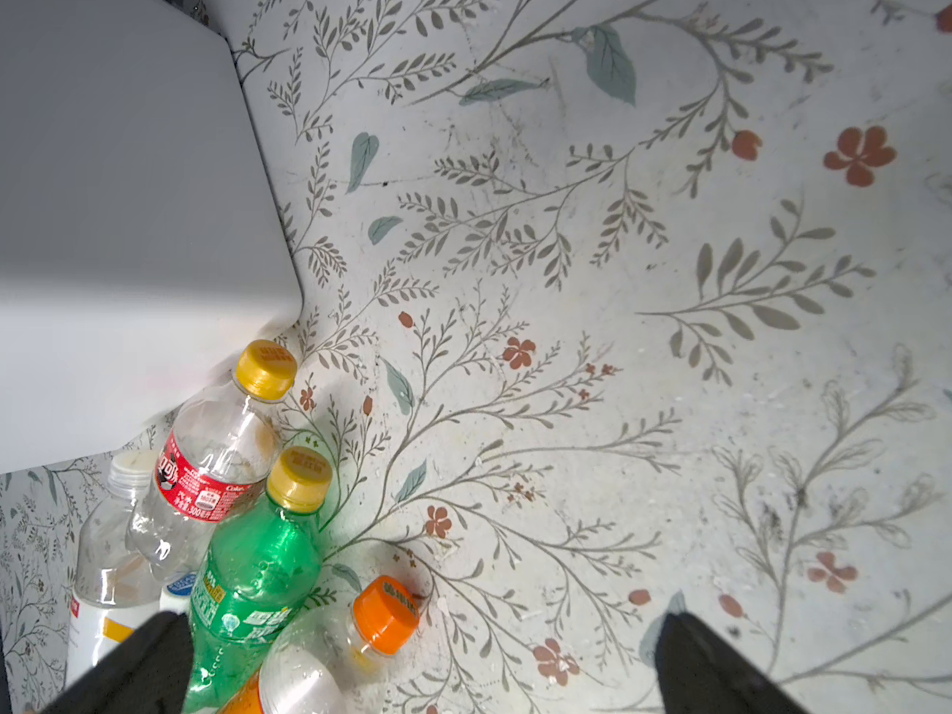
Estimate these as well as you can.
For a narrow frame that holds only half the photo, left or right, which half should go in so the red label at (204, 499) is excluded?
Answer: right
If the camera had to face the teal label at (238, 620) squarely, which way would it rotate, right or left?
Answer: left
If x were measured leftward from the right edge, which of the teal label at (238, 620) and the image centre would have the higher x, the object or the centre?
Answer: the object
